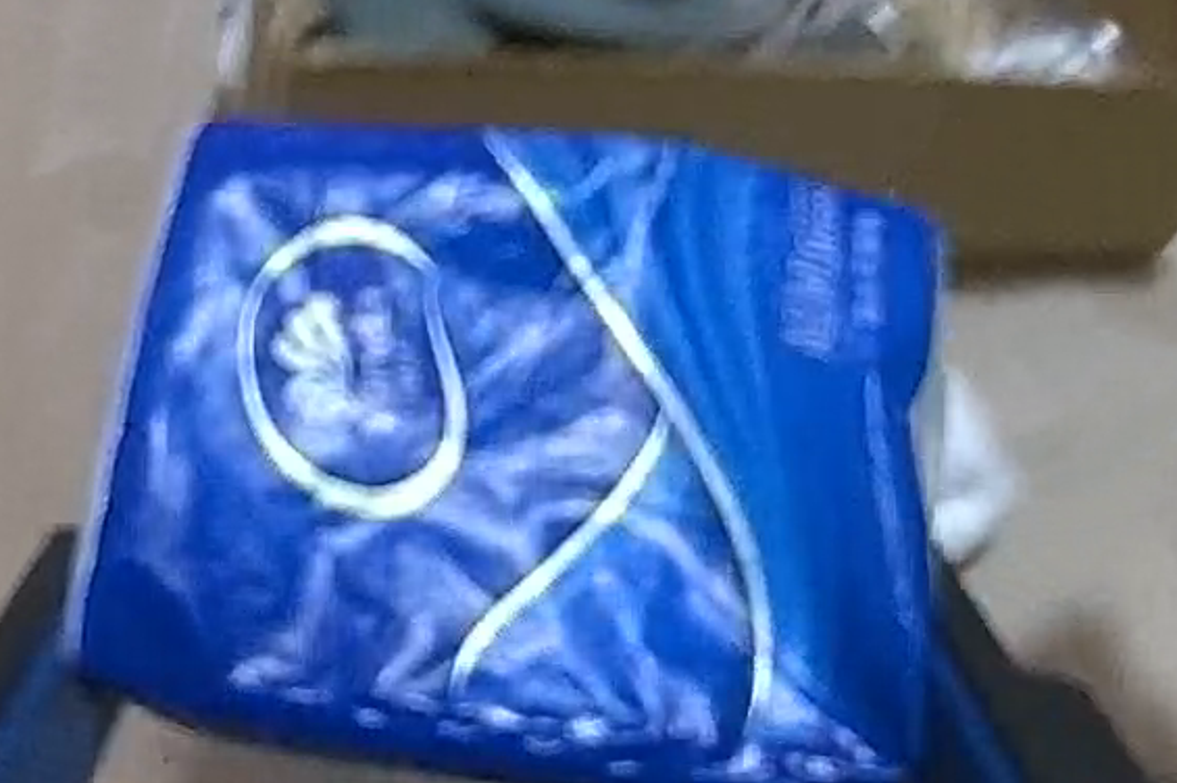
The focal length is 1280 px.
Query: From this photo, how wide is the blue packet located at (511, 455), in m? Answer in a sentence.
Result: In reality, the blue packet located at (511, 455) is 0.069 meters wide.
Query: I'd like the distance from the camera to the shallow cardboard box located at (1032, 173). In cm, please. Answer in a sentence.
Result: In this image, the depth of the shallow cardboard box located at (1032, 173) is roughly 28.7 centimeters.
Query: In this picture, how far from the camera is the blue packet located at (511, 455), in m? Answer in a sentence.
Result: The z-distance from the camera to the blue packet located at (511, 455) is 0.103 meters.
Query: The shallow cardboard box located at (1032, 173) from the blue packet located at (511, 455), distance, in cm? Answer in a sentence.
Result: Measured in 3D, the distance from the shallow cardboard box located at (1032, 173) to the blue packet located at (511, 455) is 22.8 centimeters.
